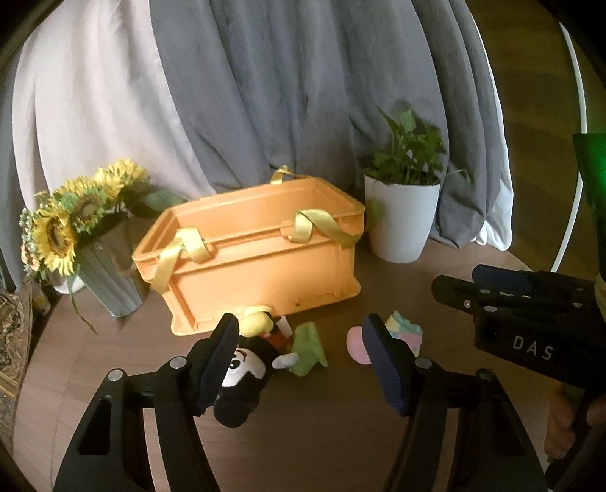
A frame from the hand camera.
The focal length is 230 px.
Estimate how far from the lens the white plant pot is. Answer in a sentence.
I'd estimate 35.4 centimetres.
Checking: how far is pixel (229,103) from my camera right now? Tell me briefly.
About 32.5 centimetres.
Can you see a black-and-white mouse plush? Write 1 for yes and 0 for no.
1
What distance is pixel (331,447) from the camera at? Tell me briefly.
Estimated at 16.7 centimetres.
